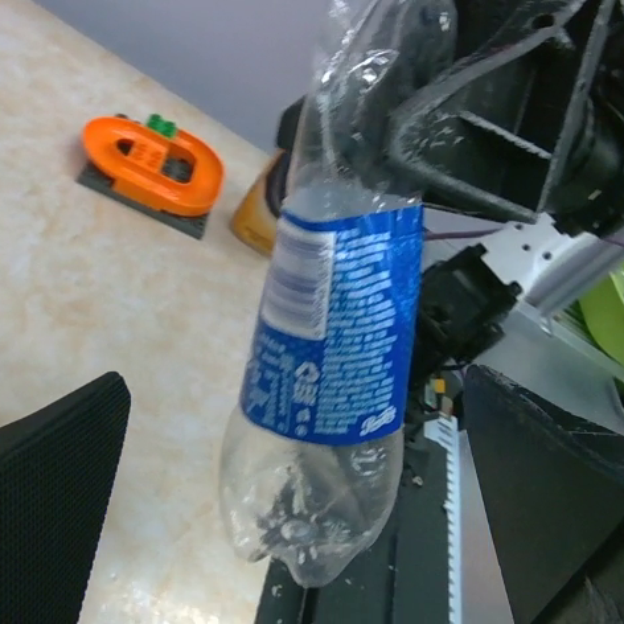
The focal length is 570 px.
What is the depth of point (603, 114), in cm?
28.3
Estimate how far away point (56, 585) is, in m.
0.10
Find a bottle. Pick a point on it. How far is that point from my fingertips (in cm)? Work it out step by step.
Where the fingertips would meet: pixel (296, 381), depth ≈ 14.9 cm
Bottle: pixel (312, 452), depth ≈ 19.0 cm
Forward = object depth - fingertip depth = 19.0 - 14.9 = 4.1 cm
Right of the fingertips ≈ 0.5 cm
Down from the fingertips ≈ 2.9 cm
Straight-line distance = √(forward² + right² + down²) = √(4.1² + 0.5² + 2.9²) = 5.0 cm
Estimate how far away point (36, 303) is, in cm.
42.9
